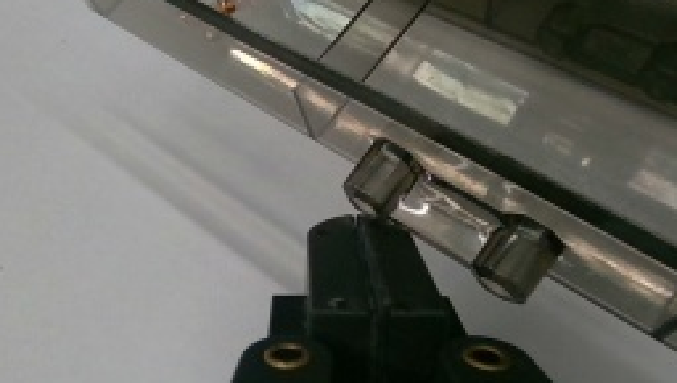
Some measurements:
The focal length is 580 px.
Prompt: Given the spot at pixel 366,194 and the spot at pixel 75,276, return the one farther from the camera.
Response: the spot at pixel 75,276

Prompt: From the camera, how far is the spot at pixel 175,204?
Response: 15.9 cm

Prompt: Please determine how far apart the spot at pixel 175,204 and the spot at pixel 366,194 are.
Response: 9.0 cm

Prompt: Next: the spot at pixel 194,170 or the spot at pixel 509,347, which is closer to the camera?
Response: the spot at pixel 509,347

